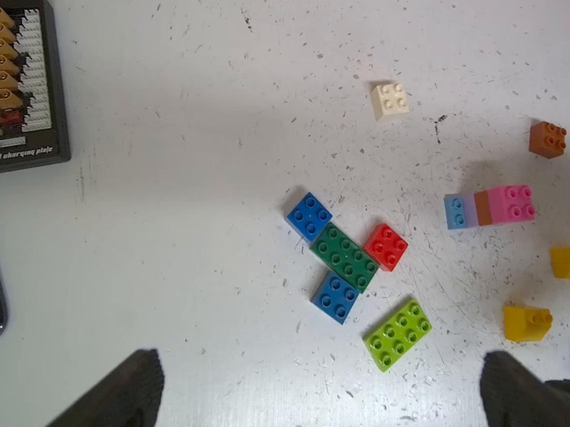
Relative to the end effector, the green brick seen at x=404, y=328 falls on the right.
The red square seen at x=384, y=245 is located 23.1 cm from the end effector's fingertips.
The forward offset of the green brick seen at x=404, y=328 from the gripper's fingertips along the approach axis is 15.9 cm.
